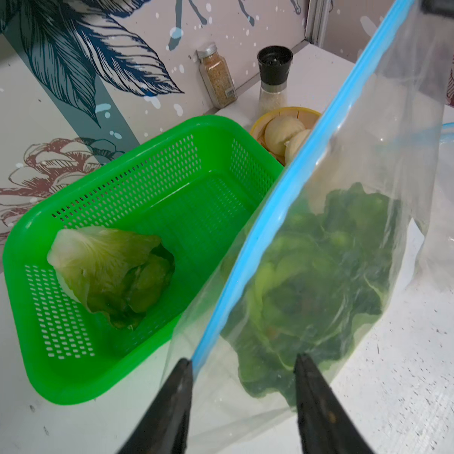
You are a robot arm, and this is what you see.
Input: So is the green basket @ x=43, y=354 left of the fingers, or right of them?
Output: left
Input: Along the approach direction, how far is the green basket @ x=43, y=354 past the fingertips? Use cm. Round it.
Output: 13 centimetres
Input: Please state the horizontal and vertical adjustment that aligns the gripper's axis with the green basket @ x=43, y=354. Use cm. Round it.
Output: left: 22 centimetres, then down: 16 centimetres
